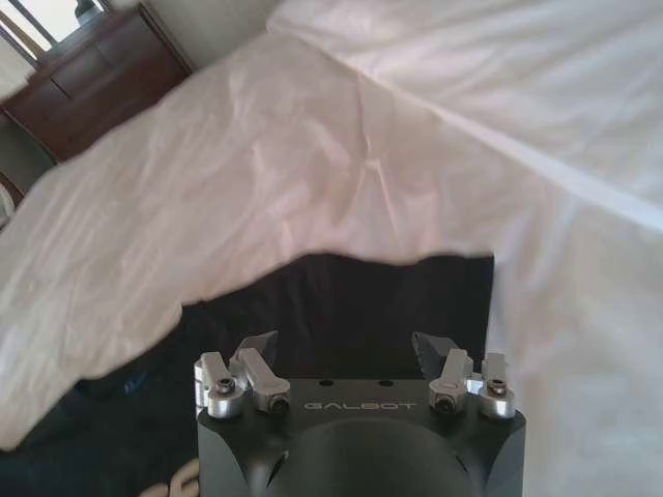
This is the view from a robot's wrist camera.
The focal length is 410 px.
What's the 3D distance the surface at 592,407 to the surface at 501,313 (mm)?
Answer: Approximately 89 mm.
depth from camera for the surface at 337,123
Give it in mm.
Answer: Approximately 673 mm.
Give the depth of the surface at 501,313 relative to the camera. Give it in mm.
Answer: Approximately 321 mm.
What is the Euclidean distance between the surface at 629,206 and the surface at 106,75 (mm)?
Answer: Approximately 3051 mm.
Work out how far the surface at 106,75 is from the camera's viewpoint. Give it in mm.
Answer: Approximately 2604 mm.
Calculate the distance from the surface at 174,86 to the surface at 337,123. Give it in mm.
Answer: Approximately 2471 mm.
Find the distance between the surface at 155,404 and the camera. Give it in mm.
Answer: Approximately 450 mm.
